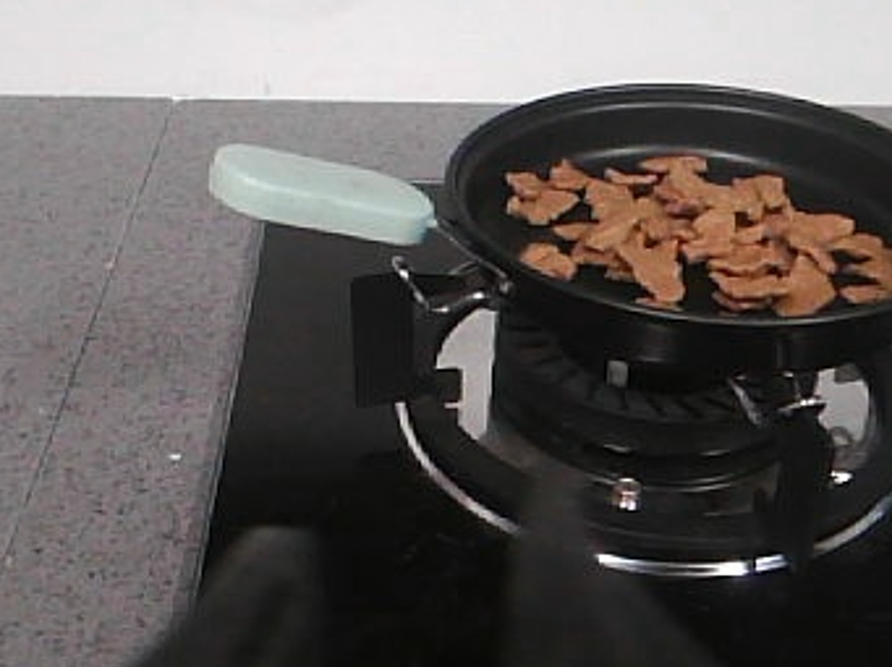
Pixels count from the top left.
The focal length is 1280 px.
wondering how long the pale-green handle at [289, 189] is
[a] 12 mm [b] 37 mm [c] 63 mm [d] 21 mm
[c]
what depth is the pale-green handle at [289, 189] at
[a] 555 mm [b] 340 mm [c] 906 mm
[b]
